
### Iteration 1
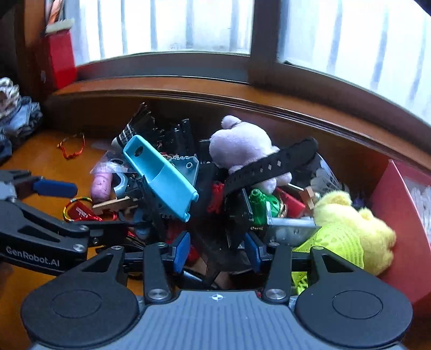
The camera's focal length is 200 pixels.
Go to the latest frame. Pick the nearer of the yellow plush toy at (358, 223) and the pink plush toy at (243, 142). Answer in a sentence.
In the depth comparison of the yellow plush toy at (358, 223) and the pink plush toy at (243, 142), the closer one is the yellow plush toy.
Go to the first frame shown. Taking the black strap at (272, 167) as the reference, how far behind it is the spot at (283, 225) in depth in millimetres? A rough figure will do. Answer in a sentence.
From the viewpoint, the spot at (283, 225) is farther than the black strap at (272, 167) by approximately 38 millimetres.

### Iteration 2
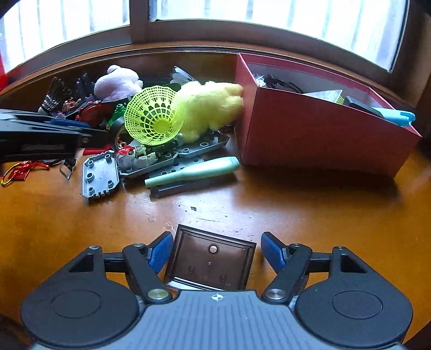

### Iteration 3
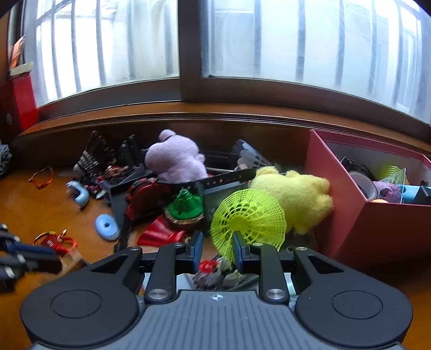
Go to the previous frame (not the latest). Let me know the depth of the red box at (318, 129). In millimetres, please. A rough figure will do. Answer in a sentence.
The range from the camera to the red box at (318, 129) is 189 millimetres.
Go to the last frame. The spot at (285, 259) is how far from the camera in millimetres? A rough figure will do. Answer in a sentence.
From where the picture was taken, the spot at (285, 259) is about 85 millimetres away.
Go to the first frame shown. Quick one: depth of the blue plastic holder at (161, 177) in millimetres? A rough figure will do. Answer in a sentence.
Measured from the camera, the blue plastic holder at (161, 177) is 199 millimetres away.
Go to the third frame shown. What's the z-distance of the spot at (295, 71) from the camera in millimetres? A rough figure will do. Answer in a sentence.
The estimated depth of the spot at (295, 71) from the camera is 440 millimetres.
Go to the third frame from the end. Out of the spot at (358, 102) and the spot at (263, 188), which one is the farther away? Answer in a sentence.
Of the spot at (358, 102) and the spot at (263, 188), the more remote from the camera is the spot at (358, 102).
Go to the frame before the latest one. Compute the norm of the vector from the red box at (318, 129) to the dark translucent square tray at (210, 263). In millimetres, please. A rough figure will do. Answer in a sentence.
Measured point to point, the red box at (318, 129) and the dark translucent square tray at (210, 263) are 170 millimetres apart.
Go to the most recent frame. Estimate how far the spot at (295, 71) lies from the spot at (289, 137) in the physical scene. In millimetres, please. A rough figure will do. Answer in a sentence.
The real-world distance between the spot at (289, 137) and the spot at (295, 71) is approximately 286 millimetres.
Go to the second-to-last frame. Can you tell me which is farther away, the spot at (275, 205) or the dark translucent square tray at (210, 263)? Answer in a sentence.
Ranking the spot at (275, 205) and the dark translucent square tray at (210, 263) by depth, the farther comes out as the spot at (275, 205).
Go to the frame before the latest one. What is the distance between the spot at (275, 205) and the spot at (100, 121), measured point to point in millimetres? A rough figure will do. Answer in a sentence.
The Euclidean distance from the spot at (275, 205) to the spot at (100, 121) measures 265 millimetres.
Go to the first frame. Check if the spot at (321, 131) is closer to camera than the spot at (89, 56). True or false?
true
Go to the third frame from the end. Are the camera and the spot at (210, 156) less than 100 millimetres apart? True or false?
false
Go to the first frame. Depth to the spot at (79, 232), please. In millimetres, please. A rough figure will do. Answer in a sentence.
Looking through the camera, the spot at (79, 232) is about 99 millimetres away.
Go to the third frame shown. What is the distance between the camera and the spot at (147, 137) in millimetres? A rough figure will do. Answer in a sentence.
The spot at (147, 137) has a depth from the camera of 321 millimetres.
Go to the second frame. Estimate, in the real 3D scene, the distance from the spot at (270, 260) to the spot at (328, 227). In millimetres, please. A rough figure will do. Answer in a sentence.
The real-world distance between the spot at (270, 260) and the spot at (328, 227) is approximately 110 millimetres.
